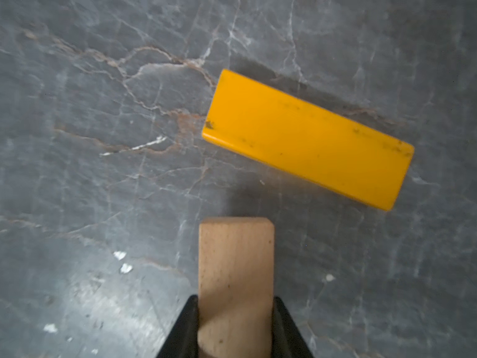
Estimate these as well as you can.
length (the yellow block) = 0.09 m.
camera depth of the yellow block = 0.09 m.
